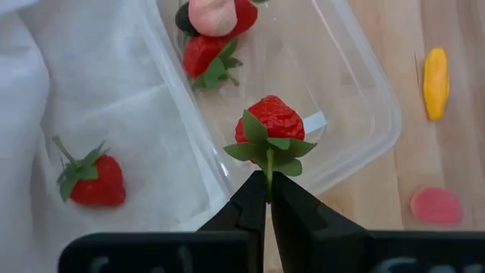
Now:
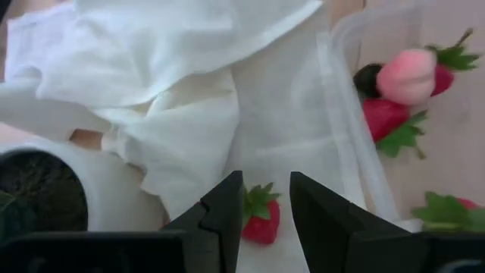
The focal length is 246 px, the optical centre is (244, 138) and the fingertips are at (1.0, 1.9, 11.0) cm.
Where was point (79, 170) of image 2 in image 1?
out of view
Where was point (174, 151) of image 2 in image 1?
out of view
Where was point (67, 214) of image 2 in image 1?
out of view
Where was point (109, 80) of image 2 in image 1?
out of view
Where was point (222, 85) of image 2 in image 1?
[18, 41]
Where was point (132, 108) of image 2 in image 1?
out of view
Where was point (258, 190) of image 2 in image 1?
[90, 153]
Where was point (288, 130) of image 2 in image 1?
[117, 83]
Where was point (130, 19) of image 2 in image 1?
out of view
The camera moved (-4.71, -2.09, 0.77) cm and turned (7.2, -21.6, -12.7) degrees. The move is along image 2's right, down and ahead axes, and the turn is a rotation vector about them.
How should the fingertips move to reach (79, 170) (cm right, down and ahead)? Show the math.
Same point in image 1: out of view, so can't triangulate
Estimated depth ≈ 12.8 cm
Right of the camera = (x - centre x) * depth / focal length = (79 - 244) * 12.8 / 246 = -8.6 cm
Down from the camera = (y - centre y) * depth / focal length = (170 - 138) * 12.8 / 246 = 1.7 cm
From the fingertips = (right, down, depth) - fingertips = (-8.6, 1.7, 12.8) - (1.0, 1.9, 11.0) = (-9.6, -0.2, 1.8) cm
Between the fingers? no
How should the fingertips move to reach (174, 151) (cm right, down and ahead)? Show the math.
Same point in image 1: out of view, so can't triangulate
Estimated depth ≈ 13.4 cm
Right of the camera = (x - centre x) * depth / focal length = (174 - 244) * 13.4 / 246 = -3.8 cm
Down from the camera = (y - centre y) * depth / focal length = (151 - 138) * 13.4 / 246 = 0.7 cm
From the fingertips = (right, down, depth) - fingertips = (-3.8, 0.7, 13.4) - (1.0, 1.9, 11.0) = (-4.8, -1.2, 2.4) cm
Between the fingers? no
